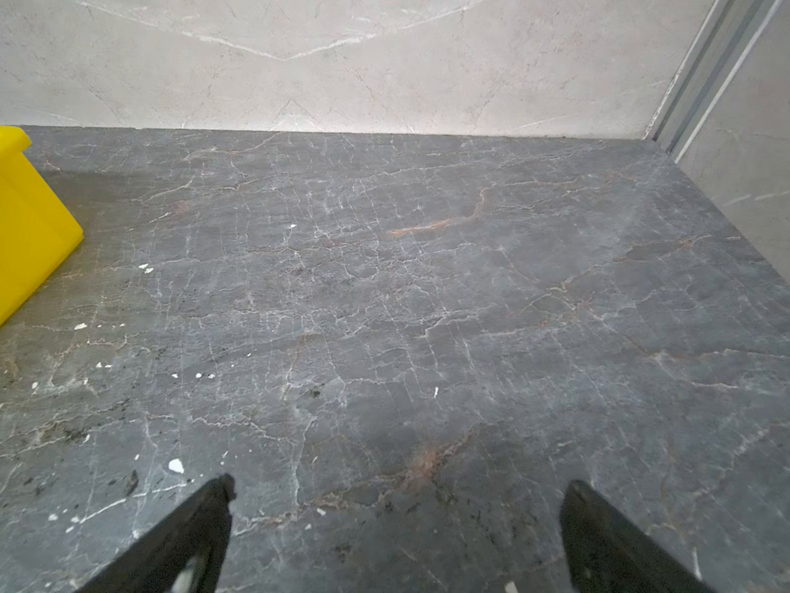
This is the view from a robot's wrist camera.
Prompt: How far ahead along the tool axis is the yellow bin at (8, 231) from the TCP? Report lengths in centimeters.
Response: 14.9 cm.

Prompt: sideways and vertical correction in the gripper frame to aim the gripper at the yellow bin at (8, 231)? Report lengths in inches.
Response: The gripper should go 9.6 in to the left and 1.1 in up.

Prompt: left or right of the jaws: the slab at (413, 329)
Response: The slab at (413, 329)? right.

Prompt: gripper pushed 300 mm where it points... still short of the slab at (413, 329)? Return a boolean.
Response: false

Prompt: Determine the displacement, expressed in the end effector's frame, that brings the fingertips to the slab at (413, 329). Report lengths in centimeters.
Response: Measured from the fingertips in the gripper's own frame, the slab at (413, 329) lies 1.1 cm to the right, 2.5 cm down and 12.3 cm forward.

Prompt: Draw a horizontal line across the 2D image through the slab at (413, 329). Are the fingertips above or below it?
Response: The fingertips appear below the slab at (413, 329) in the 2D image.

